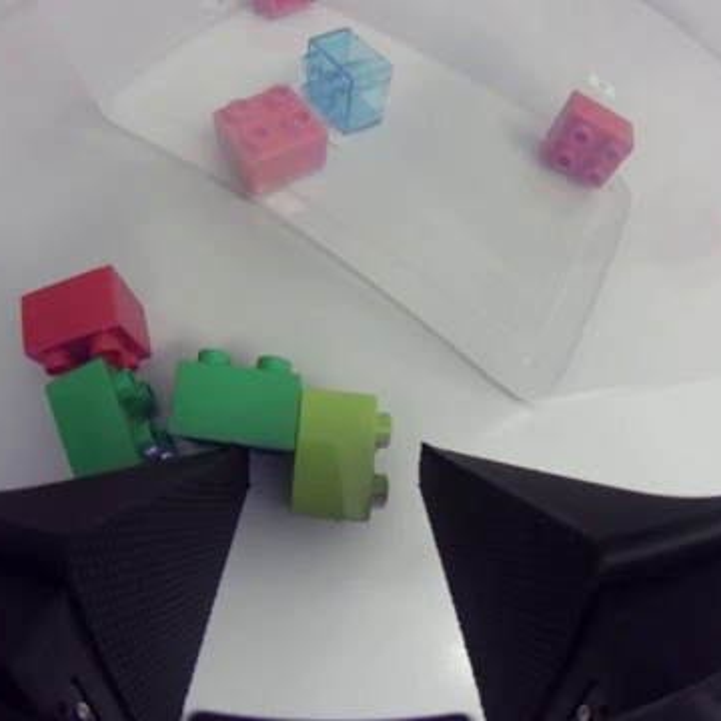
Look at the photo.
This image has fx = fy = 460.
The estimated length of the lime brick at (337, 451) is 3.1 centimetres.
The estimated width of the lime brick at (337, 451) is 1.9 centimetres.
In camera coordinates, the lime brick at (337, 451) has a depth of 10.6 centimetres.
